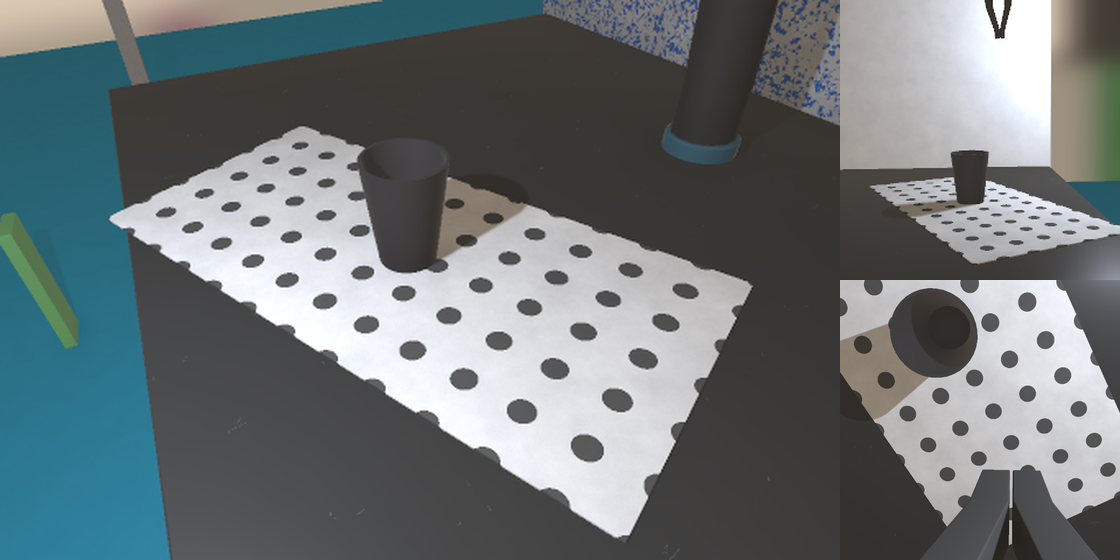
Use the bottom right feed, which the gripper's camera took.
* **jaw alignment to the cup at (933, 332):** Left 9.8 cm; up 2.2 cm
